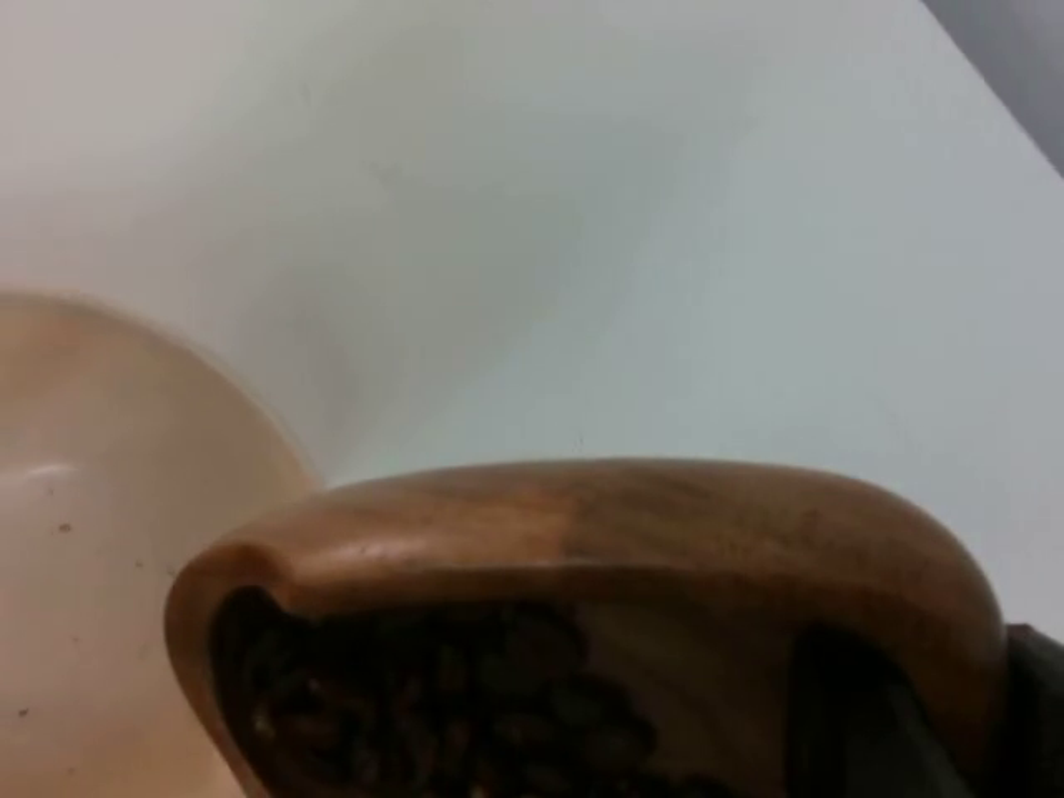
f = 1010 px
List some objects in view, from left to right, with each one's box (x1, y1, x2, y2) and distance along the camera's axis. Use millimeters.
1. beige bowl: [0, 294, 316, 798]; 324 mm
2. dark brown bean: [243, 628, 299, 693]; 121 mm
3. dark brown bean: [273, 710, 344, 750]; 124 mm
4. dark brown bean: [284, 746, 349, 786]; 127 mm
5. dark brown bean: [306, 677, 379, 728]; 121 mm
6. dark brown bean: [349, 741, 382, 790]; 125 mm
7. dark brown bean: [394, 717, 437, 790]; 122 mm
8. dark brown bean: [432, 643, 472, 702]; 116 mm
9. dark brown bean: [437, 717, 475, 781]; 121 mm
10. dark brown bean: [477, 653, 540, 700]; 115 mm
11. dark brown bean: [490, 712, 564, 751]; 119 mm
12. dark brown bean: [505, 610, 587, 685]; 110 mm
13. dark brown bean: [549, 675, 628, 728]; 114 mm
14. dark brown bean: [580, 718, 655, 775]; 118 mm

